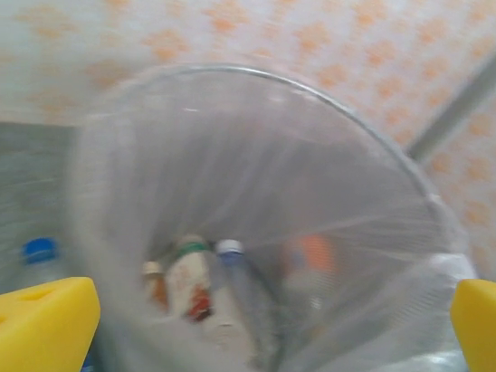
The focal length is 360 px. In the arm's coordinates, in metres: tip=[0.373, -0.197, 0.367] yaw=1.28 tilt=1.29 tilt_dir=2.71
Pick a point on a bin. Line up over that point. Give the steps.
Bin: at (213, 151)
Spot straight below the gripper: (201, 371)
Gap right in the image ≈ 0.006 m
Gap up in the image ≈ 0.229 m
Image right, in the arm's axes = (cos(yaw), sin(yaw)) = (cos(1.28), sin(1.28)) = (0.287, 0.958)
Image up, in the arm's axes = (-sin(yaw), cos(yaw)) = (-0.958, 0.287)
Move = gap right * image right + gap up * image up = 0.006 * (0.287, 0.958) + 0.229 * (-0.958, 0.287) = (-0.218, 0.071) m
New position = tip + move = (0.373, -0.197) + (-0.218, 0.071) = (0.155, -0.126) m
Length of the move = sqrt((-0.218)^2 + 0.071^2) = 0.229 m
Already lined up (within 0.02 m)? 0.229 >= 0.02, so no
